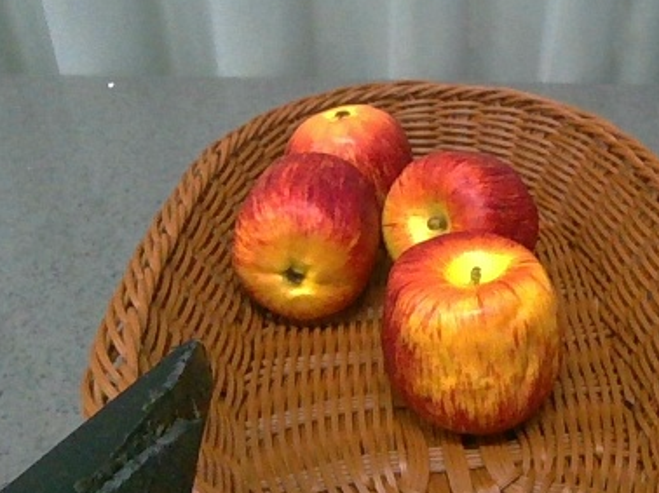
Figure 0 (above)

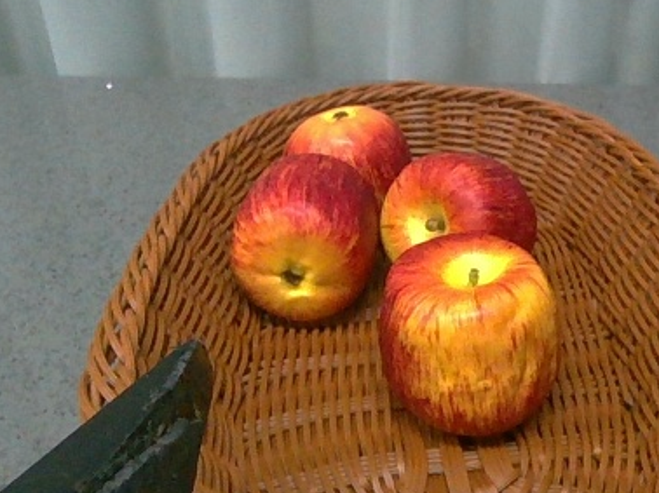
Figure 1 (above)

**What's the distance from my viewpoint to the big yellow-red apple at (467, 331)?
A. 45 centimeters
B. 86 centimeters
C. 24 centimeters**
C

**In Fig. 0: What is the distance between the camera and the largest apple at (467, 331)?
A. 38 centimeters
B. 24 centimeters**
B

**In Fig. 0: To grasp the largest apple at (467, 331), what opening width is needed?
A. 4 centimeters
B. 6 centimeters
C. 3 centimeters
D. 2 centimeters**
B

